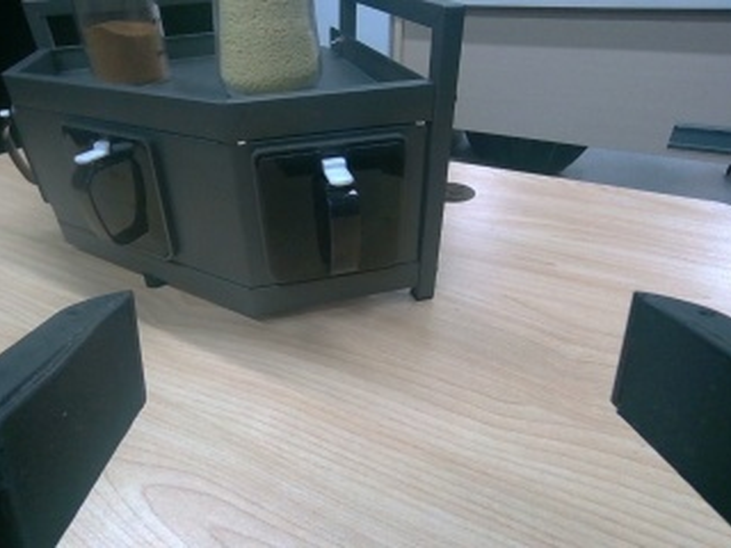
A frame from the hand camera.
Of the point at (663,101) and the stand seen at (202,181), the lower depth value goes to the stand seen at (202,181).
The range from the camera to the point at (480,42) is 162.3 cm.
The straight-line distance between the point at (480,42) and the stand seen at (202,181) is 155.2 cm.
